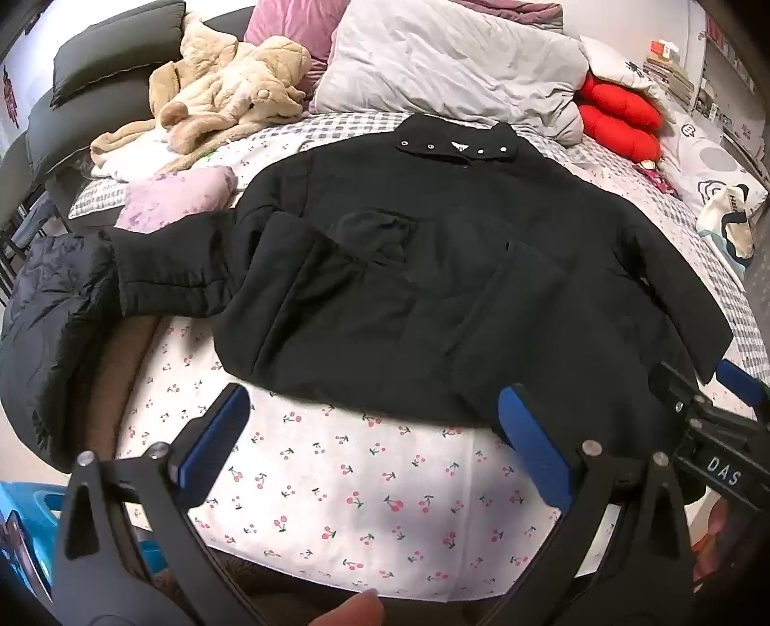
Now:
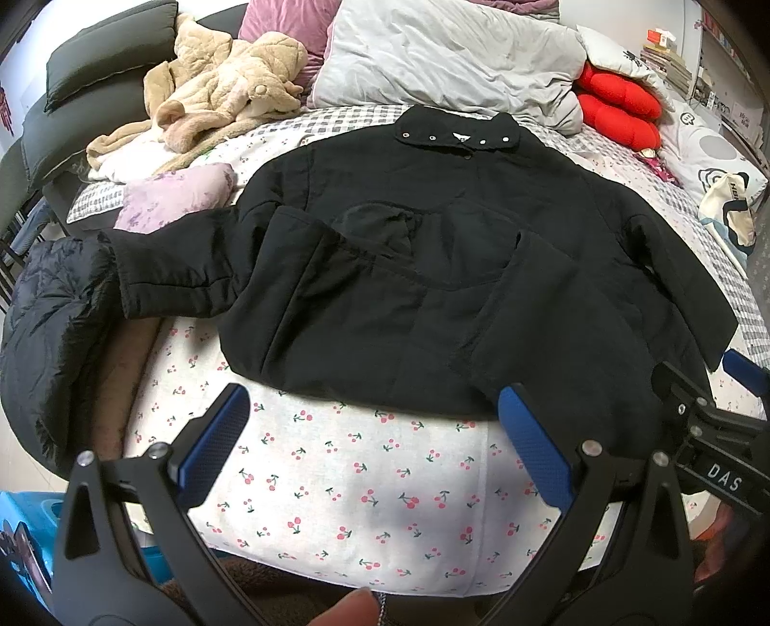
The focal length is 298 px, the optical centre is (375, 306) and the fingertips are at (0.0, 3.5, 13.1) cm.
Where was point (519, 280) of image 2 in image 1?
[506, 289]
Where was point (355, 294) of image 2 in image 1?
[347, 299]
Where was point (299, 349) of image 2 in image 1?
[290, 352]
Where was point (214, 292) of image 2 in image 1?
[211, 293]
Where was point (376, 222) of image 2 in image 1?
[370, 229]
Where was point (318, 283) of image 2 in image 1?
[311, 287]
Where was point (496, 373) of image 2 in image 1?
[482, 381]
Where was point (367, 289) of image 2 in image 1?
[359, 294]
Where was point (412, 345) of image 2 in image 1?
[401, 352]
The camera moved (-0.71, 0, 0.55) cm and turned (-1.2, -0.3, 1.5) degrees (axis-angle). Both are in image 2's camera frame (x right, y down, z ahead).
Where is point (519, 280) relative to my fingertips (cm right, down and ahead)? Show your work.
Match in image 1: (506, 289)
Lens distortion: too large to triangulate
Depth ≈ 17.5 cm
Right of the camera ≈ 9.3 cm
Down from the camera ≈ -1.7 cm
From the fingertips = (right, down, depth) - fingertips = (9.3, -1.7, 17.5) - (0.0, 3.5, 13.1) = (9.3, -5.2, 4.4) cm
If I closed now, would that point be between the fingertips? no
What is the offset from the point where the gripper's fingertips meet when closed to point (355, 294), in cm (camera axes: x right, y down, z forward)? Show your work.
Match in image 1: (347, 299)
Lens distortion: small
Corrected for the turn = (347, 299) rotated by (1.2, 0.3, -1.5) degrees = (348, 293)
Shift in x = 348 - 355 = -7 px, too small to triangulate
Depth ≈ 26.9 cm
Right of the camera = (x - centre x) * depth / focal length = (355 - 375) * 26.9 / 298 = -1.8 cm
Down from the camera = (y - centre y) * depth / focal length = (294 - 306) * 26.9 / 298 = -1.1 cm
From the fingertips = (right, down, depth) - fingertips = (-1.8, -1.1, 26.9) - (0.0, 3.5, 13.1) = (-1.8, -4.6, 13.8) cm
If I closed now, would that point be between the fingertips? no
